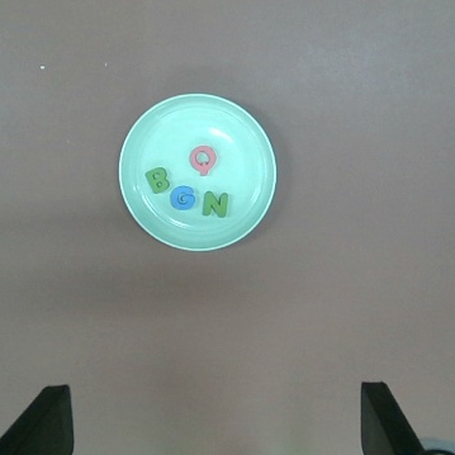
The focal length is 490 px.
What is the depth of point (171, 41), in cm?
61.3
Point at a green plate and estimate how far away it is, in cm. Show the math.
Pixel: (197, 160)
Opposite edges: (119, 172), (275, 172)
Size in pixels = 275 - 119 = 156 px
Actual size ≈ 19.7 cm
Depth = focal length × actual size / size in pixels = 490 × 19.7 / 156 = 61.9 cm
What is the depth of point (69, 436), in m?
0.147
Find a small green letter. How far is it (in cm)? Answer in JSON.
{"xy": [211, 204], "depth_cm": 64.3}
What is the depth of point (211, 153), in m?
0.633
